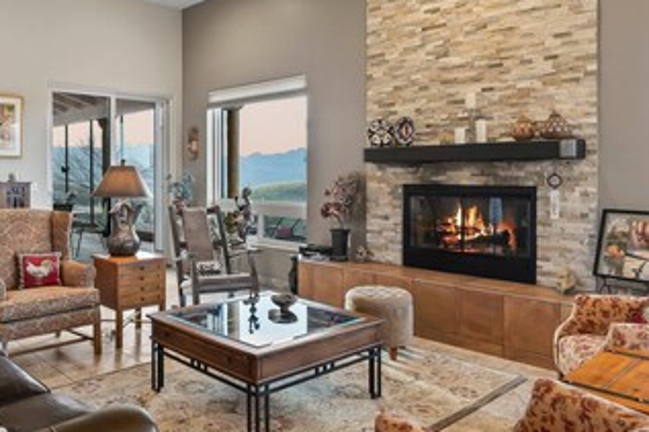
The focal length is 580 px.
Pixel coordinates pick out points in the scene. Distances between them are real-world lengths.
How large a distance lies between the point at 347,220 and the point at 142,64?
11.3 feet

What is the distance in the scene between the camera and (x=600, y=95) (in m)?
4.27

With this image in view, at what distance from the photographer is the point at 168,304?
576 cm

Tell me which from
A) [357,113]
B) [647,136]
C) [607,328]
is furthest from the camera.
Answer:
[357,113]

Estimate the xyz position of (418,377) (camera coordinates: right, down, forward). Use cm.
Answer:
(57, 100, 385)

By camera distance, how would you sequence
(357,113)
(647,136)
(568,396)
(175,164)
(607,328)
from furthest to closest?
(175,164)
(357,113)
(647,136)
(607,328)
(568,396)

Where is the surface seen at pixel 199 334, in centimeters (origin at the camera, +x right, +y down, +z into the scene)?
(-68, 62, 309)

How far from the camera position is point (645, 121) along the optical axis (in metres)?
4.11

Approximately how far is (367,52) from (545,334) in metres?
2.94

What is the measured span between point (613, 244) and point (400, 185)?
5.85 feet

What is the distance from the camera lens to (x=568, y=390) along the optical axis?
1.98m

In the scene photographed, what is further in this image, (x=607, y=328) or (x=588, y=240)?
(x=588, y=240)

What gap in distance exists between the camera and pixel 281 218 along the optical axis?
258 inches

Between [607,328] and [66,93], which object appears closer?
[607,328]

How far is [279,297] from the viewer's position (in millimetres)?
3592

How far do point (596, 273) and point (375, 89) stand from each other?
243 cm

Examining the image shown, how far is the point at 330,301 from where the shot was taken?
5.39 metres

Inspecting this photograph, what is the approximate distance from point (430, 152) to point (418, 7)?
4.43 ft

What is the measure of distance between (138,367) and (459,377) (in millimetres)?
2078

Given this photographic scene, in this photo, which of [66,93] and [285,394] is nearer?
[285,394]

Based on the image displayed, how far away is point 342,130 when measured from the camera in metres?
5.83

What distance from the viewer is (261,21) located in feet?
21.2

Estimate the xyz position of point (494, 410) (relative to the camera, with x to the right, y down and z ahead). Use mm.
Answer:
(903, 1045, 3411)
